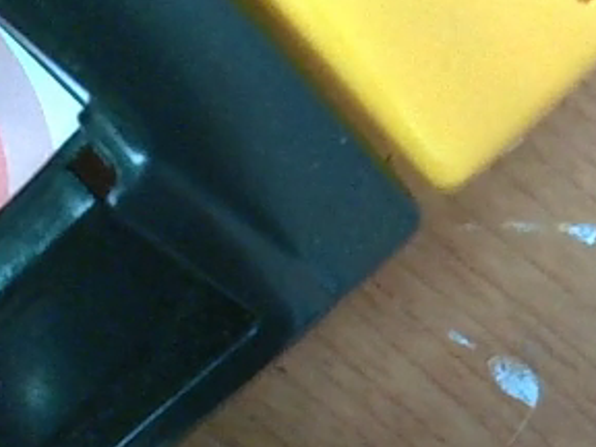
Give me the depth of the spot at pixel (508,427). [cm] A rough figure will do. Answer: Estimated at 9 centimetres.
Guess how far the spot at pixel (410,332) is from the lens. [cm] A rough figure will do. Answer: About 10 centimetres from the camera.
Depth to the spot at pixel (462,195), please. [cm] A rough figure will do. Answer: I'd say 9 centimetres.
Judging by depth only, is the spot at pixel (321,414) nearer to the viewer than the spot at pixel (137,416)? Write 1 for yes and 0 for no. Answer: 0
